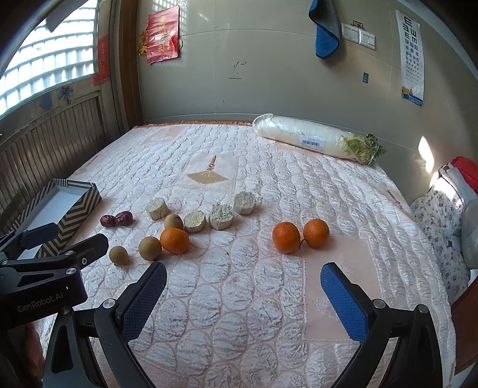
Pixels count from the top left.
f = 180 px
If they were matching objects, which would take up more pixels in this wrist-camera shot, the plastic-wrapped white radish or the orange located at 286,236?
the orange
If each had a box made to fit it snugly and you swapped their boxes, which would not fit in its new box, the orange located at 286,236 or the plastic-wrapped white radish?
the plastic-wrapped white radish
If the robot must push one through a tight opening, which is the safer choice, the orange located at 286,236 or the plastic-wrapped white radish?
the orange
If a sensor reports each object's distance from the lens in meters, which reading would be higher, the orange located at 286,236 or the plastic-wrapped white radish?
the plastic-wrapped white radish
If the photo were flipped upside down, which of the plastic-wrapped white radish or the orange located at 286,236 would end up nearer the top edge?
the orange
